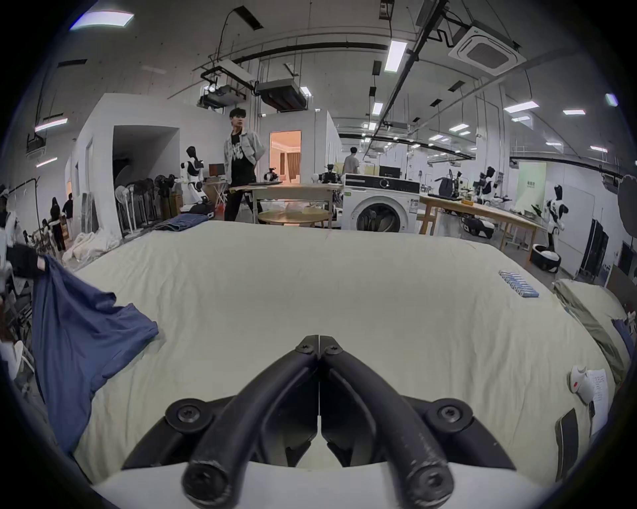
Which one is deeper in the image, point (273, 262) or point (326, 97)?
point (326, 97)
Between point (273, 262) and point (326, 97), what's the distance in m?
roughly 9.26 meters
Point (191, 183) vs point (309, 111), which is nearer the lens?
point (191, 183)
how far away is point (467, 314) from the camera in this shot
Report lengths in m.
roughly 0.34 meters
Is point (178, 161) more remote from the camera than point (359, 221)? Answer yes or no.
yes
